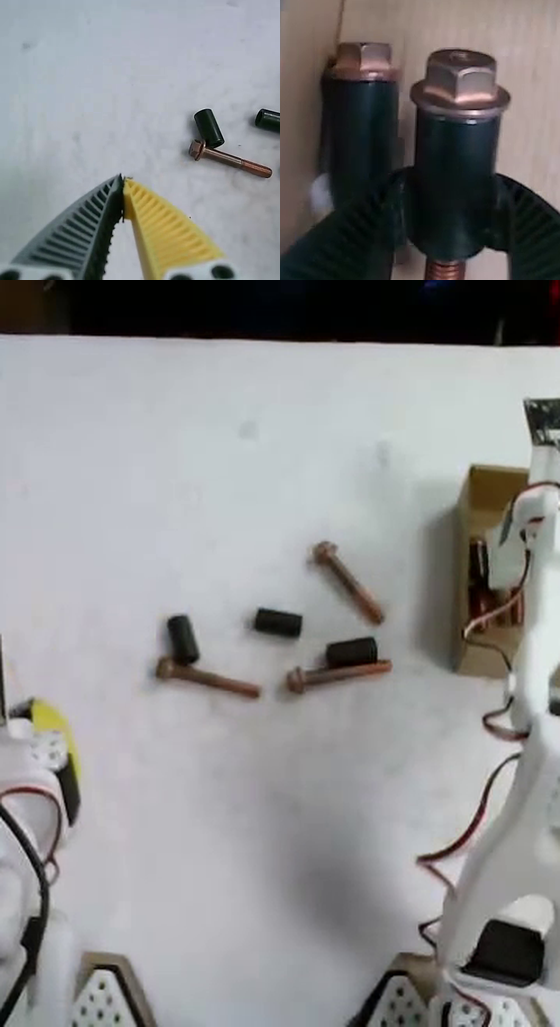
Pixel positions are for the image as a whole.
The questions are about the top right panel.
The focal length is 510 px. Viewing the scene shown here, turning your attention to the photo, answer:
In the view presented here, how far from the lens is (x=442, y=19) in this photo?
0.136 m

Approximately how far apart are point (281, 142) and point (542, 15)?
7.6 centimetres

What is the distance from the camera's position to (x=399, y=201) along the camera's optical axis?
119 mm

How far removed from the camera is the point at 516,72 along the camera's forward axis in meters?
0.138

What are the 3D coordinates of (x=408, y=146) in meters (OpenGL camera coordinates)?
(-0.003, -0.002, -0.141)

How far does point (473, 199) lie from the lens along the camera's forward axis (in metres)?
0.115

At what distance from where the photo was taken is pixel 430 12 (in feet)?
0.446

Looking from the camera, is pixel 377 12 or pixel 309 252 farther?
pixel 377 12

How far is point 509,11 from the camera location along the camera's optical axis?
0.445ft

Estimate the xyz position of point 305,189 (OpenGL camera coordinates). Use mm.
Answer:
(-28, -12, -131)

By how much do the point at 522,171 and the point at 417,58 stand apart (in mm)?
43

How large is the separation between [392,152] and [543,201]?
41mm

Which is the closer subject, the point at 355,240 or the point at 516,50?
the point at 355,240

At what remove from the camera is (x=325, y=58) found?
129 mm

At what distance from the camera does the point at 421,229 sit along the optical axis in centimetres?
12.0
